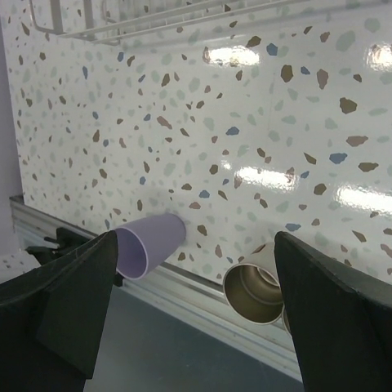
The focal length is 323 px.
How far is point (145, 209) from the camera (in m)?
0.549
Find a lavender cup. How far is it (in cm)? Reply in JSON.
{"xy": [147, 245], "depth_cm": 42.3}
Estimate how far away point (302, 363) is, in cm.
11.1
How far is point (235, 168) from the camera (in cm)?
43.5
